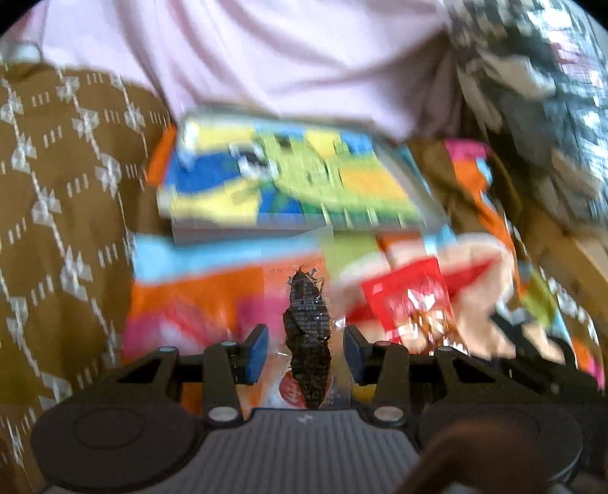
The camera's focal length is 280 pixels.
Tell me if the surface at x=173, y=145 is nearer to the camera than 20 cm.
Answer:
no
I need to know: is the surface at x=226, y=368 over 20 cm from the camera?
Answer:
no
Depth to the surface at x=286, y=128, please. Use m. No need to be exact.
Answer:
about 0.44 m
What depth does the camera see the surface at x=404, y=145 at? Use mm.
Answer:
about 461 mm
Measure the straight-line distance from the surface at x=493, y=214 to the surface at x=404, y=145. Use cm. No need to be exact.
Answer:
about 20 cm
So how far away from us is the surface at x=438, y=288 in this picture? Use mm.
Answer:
about 316 mm
